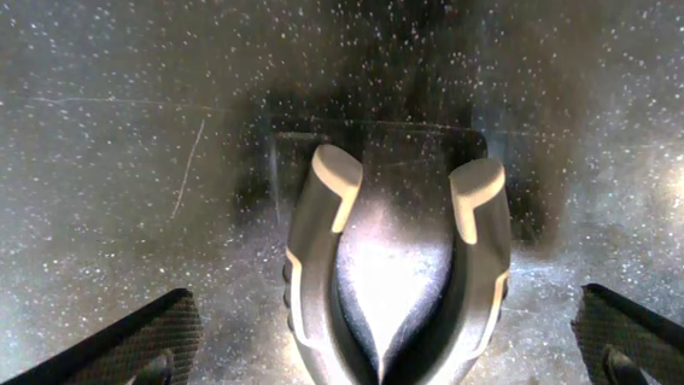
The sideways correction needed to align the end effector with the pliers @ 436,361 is 0.016 meters right.
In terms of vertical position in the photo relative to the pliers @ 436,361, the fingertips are further up.
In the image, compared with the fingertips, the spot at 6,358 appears lower.
